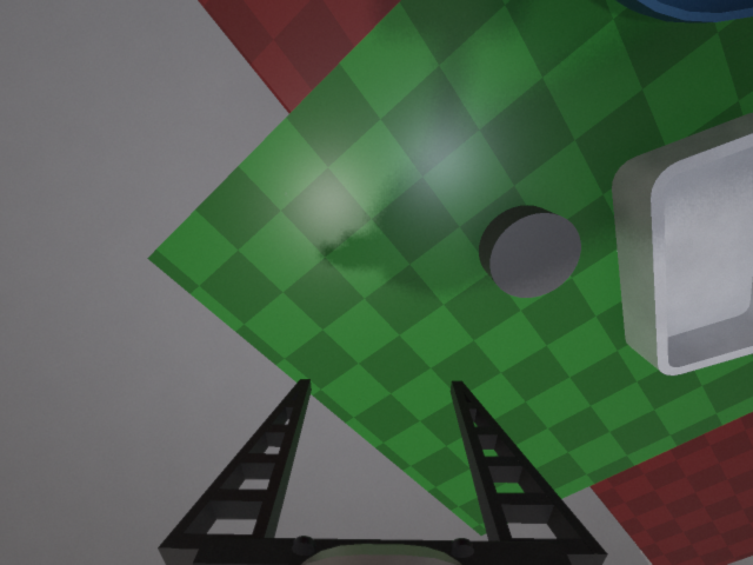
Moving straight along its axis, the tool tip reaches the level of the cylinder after 85 millimetres.
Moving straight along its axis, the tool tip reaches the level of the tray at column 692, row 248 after 108 millimetres.
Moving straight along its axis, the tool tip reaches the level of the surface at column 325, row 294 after 104 millimetres.
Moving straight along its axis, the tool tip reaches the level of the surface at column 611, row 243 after 110 millimetres.
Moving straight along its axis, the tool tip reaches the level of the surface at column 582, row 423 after 109 millimetres.
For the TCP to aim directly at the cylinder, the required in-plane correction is 93 millimetres to the right and 31 millimetres up.
